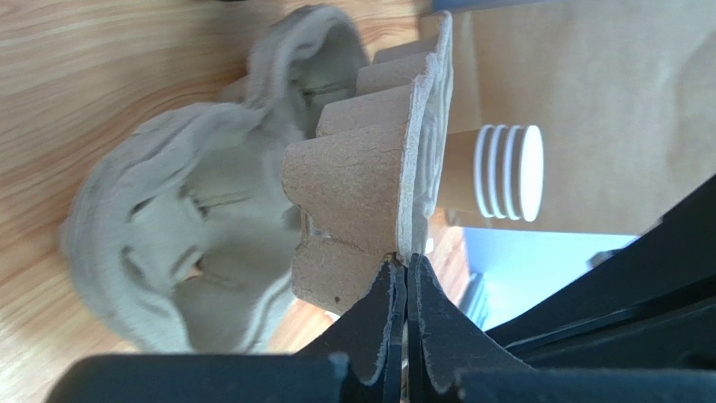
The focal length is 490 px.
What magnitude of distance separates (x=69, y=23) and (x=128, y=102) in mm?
38

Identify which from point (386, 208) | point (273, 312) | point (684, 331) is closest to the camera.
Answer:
point (684, 331)

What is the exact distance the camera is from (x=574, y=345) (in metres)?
0.126

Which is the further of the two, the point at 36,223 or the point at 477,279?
the point at 477,279

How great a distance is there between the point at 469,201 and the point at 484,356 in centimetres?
37.6

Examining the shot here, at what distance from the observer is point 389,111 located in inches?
6.14

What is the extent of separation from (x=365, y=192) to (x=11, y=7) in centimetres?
15.4

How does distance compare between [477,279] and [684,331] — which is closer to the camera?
[684,331]

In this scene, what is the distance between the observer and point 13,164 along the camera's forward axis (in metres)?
0.194

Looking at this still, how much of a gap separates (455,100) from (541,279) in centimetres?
36.2

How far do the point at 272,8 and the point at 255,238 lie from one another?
6.16 inches

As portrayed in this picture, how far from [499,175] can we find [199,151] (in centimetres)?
27.7

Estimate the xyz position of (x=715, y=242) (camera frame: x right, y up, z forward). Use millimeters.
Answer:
(88, -10, 111)

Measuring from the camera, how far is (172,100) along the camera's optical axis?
0.837ft

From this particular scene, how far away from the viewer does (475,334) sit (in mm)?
84

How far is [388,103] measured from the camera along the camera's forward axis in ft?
0.519

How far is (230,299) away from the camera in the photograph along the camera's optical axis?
0.776 feet

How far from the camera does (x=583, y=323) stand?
126 millimetres

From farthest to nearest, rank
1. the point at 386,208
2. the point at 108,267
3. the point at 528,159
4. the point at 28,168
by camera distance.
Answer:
the point at 528,159, the point at 28,168, the point at 108,267, the point at 386,208

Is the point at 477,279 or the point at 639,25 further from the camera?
the point at 477,279

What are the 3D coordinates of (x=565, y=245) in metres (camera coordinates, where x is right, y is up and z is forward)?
(0.304, -0.064, 0.681)

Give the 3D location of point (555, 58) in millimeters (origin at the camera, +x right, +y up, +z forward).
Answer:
(203, 148, 481)

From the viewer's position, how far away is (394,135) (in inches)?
5.74
